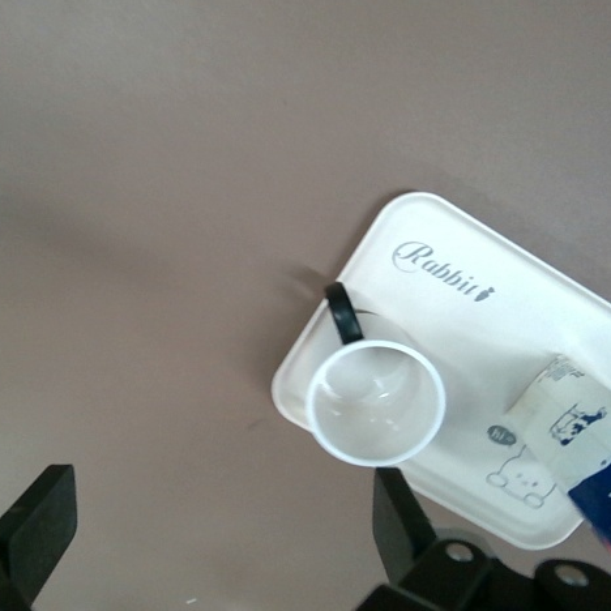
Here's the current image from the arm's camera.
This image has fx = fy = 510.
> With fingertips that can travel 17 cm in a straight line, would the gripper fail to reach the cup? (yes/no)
Yes
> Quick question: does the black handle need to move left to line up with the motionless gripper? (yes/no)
Yes
